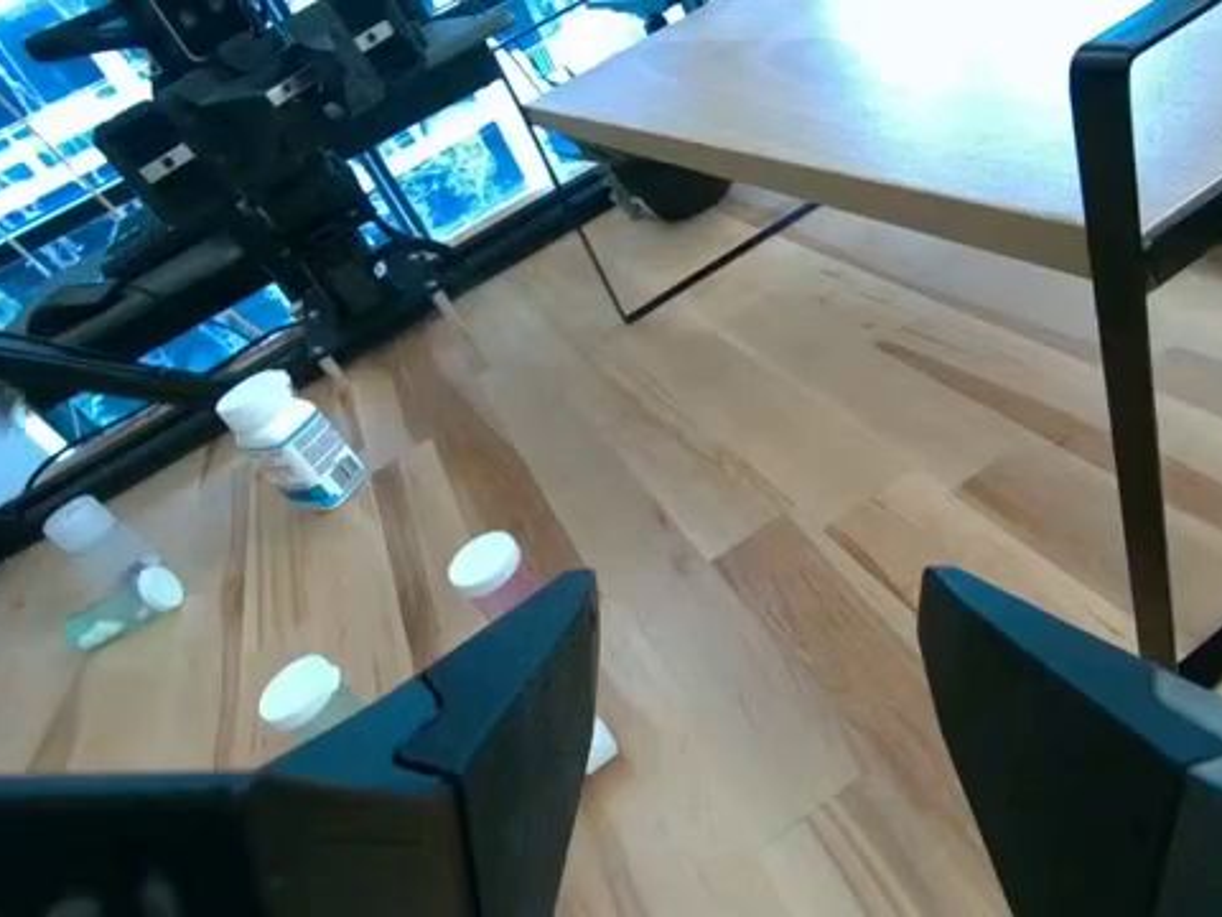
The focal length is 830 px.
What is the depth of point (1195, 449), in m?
0.30
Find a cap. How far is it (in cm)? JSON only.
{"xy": [487, 559], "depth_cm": 29.9}
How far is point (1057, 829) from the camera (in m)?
0.07
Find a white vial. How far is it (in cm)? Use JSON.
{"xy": [288, 436], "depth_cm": 47.1}
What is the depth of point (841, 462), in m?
0.36
